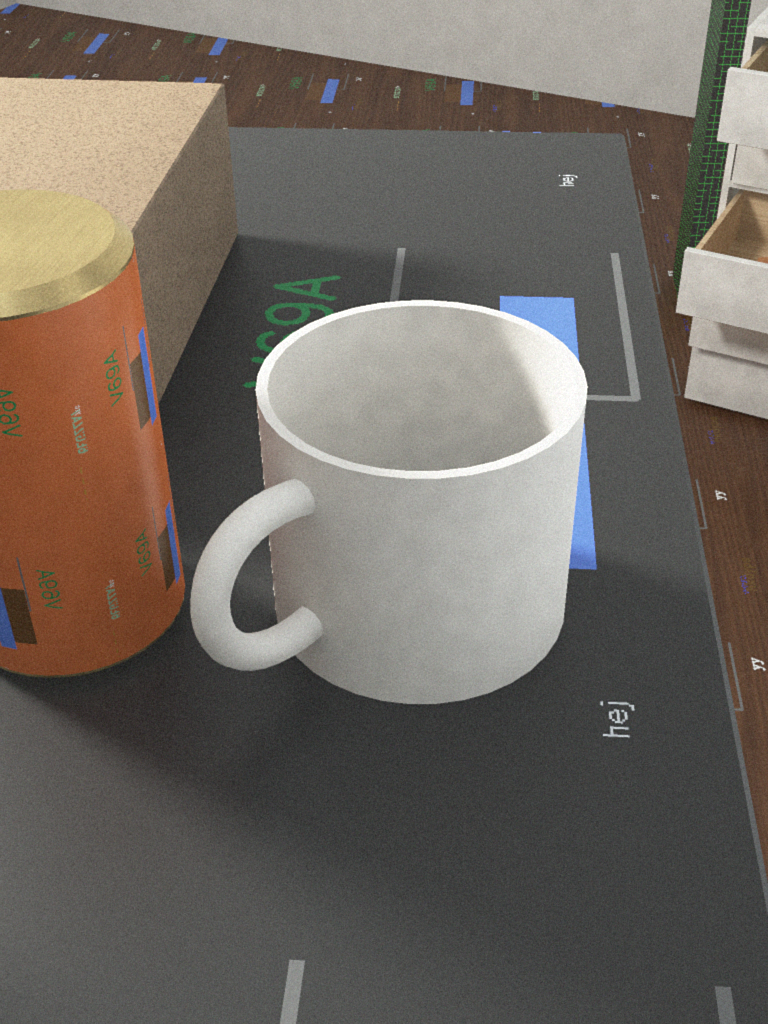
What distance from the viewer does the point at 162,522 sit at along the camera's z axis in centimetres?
34.9

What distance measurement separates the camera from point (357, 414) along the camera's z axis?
0.384 metres

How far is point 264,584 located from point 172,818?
91mm

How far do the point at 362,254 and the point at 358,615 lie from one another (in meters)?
0.273

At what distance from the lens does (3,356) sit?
288mm

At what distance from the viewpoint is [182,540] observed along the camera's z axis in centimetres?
40.5

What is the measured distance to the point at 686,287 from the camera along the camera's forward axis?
1760 mm

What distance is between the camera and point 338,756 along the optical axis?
1.093 feet

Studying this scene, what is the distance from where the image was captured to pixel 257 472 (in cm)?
43.4

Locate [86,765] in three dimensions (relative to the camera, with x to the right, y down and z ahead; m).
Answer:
(-0.079, 0.067, 0.332)

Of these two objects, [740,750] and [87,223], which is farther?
[740,750]

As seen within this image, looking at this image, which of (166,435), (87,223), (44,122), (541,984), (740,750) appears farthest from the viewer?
(44,122)

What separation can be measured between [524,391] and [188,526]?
121 mm

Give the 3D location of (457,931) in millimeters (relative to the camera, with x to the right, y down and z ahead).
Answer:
(17, 98, 291)

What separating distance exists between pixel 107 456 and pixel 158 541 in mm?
39

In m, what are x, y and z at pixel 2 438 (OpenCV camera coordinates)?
(-0.092, -0.018, 0.301)

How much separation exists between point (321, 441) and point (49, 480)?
0.096 meters

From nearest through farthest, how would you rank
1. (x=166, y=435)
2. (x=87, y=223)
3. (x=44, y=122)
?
(x=87, y=223) < (x=166, y=435) < (x=44, y=122)

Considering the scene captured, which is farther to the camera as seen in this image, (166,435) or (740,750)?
(166,435)

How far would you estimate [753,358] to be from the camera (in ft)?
6.209

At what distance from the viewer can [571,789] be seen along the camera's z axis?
0.323 metres

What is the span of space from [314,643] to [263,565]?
0.053m

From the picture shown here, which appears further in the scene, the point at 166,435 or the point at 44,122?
the point at 44,122
